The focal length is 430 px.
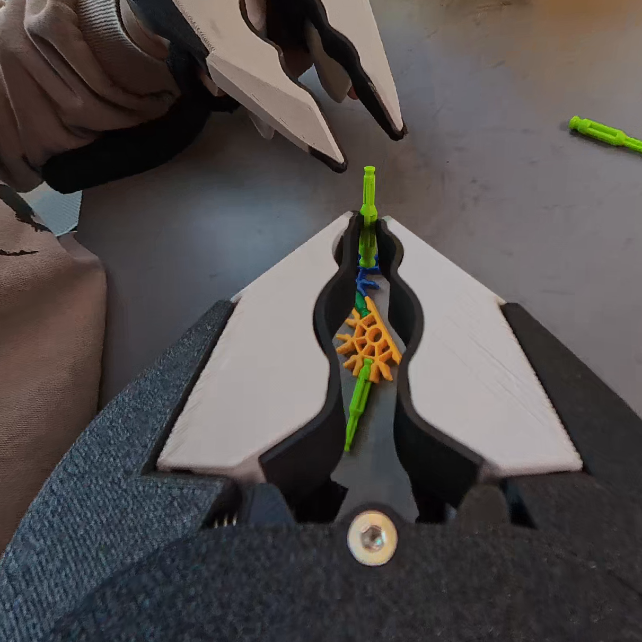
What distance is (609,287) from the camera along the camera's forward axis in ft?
0.478

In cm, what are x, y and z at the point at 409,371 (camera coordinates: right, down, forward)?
(1.7, 0.8, 8.0)

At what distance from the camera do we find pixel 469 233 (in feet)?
0.594

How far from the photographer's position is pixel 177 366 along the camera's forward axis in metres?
0.086

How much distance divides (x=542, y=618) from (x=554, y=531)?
1.2 cm

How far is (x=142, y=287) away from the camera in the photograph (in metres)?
0.287

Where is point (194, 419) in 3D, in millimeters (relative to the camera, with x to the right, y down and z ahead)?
(-20, 15, 76)

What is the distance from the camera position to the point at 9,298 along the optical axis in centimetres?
25.2

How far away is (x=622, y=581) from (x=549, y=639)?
11mm

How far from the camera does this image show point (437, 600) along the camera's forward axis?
50mm

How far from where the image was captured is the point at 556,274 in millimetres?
157

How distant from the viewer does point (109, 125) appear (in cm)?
33.0

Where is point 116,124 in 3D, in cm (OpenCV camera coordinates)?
(-15.3, -15.4, 32.9)

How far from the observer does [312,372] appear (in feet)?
0.268
